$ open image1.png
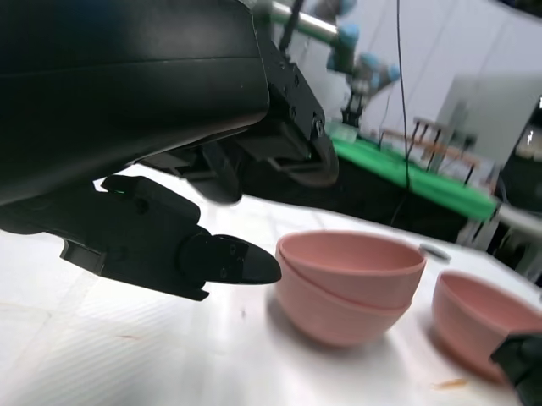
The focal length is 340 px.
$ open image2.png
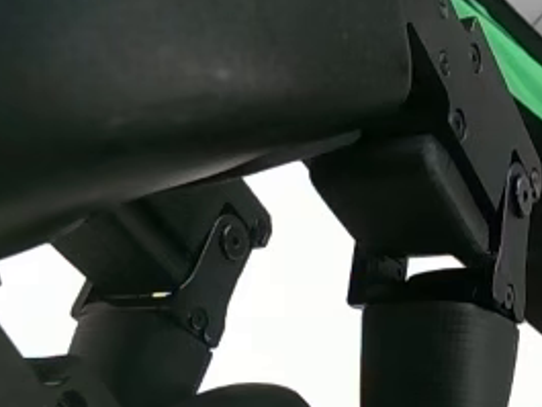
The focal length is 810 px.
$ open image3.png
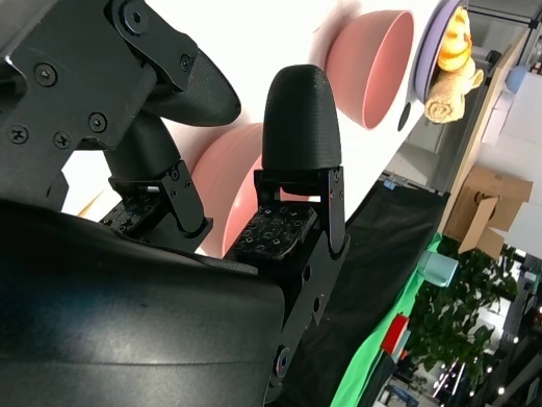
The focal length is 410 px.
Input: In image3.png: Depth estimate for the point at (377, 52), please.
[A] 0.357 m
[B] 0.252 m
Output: [A] 0.357 m
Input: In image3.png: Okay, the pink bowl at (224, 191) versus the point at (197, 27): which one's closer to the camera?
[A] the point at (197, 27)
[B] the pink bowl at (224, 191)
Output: [A] the point at (197, 27)
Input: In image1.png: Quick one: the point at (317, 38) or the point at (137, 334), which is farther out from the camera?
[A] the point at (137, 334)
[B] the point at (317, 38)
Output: [B] the point at (317, 38)
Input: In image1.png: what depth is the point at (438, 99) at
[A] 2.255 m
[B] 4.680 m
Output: [A] 2.255 m
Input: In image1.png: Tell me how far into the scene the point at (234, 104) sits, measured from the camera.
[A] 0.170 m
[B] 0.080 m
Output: [B] 0.080 m
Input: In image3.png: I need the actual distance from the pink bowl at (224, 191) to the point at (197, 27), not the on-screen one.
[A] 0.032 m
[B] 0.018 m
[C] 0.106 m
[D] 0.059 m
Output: [C] 0.106 m
